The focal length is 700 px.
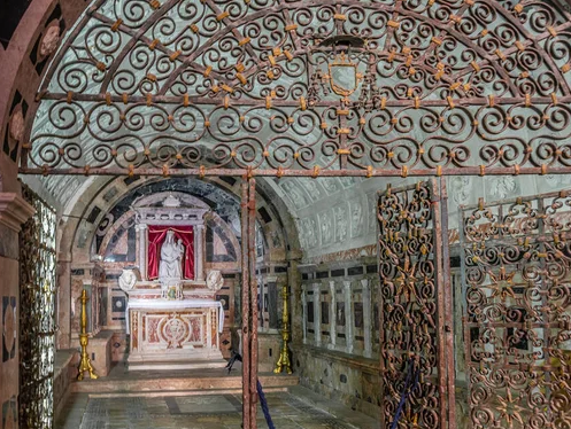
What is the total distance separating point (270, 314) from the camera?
15050 millimetres

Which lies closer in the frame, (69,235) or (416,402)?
(416,402)

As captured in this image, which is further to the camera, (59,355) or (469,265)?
(59,355)

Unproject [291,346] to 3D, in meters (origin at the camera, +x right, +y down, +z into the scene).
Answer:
(0.12, 2.73, 14.28)

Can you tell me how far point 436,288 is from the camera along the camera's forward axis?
5.66 m

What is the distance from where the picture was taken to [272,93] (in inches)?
202

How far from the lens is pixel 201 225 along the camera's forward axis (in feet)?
56.7

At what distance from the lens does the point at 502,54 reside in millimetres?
5272

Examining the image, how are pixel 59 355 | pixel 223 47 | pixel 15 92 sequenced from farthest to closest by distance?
pixel 59 355 → pixel 223 47 → pixel 15 92

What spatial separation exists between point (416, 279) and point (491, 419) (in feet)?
4.25

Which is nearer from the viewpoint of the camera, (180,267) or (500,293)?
(500,293)

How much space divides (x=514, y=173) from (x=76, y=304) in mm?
10613

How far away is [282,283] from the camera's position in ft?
47.7

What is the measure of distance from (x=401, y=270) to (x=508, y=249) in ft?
3.21

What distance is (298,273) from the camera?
1425cm

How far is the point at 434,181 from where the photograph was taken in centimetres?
593

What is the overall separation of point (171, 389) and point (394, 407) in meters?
8.15

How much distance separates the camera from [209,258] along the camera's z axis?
58.0ft

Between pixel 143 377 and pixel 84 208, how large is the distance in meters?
3.56

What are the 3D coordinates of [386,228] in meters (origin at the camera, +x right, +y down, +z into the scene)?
(0.92, 0.13, 6.41)

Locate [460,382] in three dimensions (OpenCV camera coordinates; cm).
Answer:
(197, 190, 789)

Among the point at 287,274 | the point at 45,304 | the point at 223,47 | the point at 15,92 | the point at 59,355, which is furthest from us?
the point at 287,274

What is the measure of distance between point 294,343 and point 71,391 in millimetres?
4437
